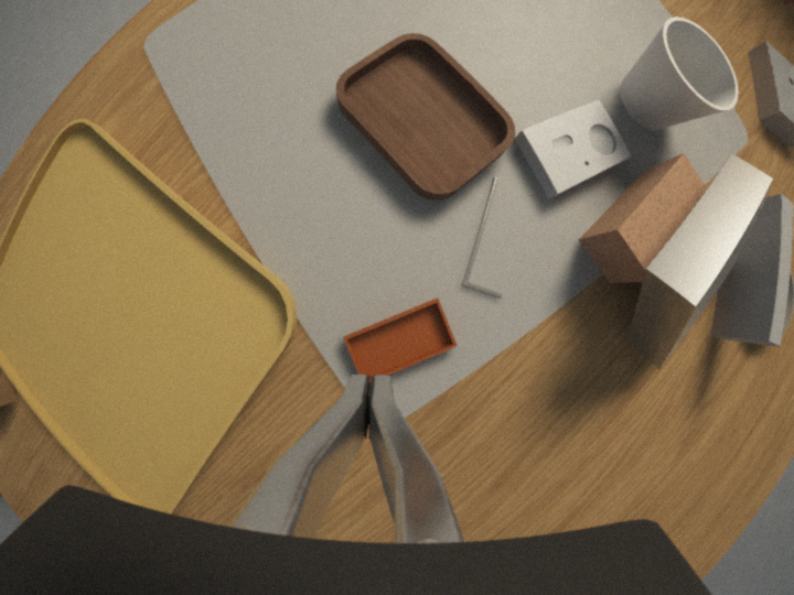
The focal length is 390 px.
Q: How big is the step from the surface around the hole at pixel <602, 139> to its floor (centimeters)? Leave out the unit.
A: 0.5
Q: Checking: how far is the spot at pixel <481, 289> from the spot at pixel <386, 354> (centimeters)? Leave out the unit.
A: 7.8
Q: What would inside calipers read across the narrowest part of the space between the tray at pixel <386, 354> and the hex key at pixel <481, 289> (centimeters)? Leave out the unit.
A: 1.9
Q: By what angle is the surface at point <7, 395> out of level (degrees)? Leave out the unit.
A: 90
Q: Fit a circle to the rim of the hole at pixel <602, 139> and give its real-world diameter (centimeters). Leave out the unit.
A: 2.6
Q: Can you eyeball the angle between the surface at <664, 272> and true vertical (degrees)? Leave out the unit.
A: 49
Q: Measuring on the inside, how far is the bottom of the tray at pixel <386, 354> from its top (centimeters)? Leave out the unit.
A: 0.8
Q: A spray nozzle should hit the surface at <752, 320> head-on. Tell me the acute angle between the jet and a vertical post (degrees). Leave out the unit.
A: 90
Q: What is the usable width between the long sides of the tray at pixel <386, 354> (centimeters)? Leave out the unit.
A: 3.0
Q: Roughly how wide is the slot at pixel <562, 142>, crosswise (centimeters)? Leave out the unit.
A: 0.9
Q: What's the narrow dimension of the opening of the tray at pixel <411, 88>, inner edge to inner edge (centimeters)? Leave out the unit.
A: 7.6
